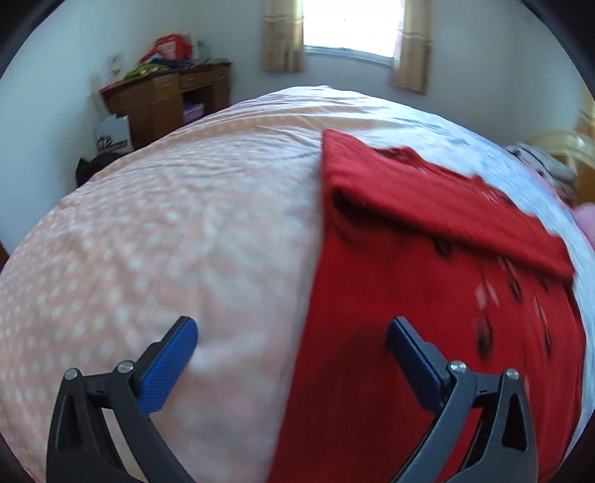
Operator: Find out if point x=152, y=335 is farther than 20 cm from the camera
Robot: nope
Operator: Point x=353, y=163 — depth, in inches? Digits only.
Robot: 7.6
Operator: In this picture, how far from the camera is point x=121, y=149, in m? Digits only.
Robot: 1.173
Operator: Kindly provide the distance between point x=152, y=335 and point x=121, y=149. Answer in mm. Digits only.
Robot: 1754
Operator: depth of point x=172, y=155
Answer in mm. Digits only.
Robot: 244
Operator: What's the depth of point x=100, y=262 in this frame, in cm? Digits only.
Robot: 12.2
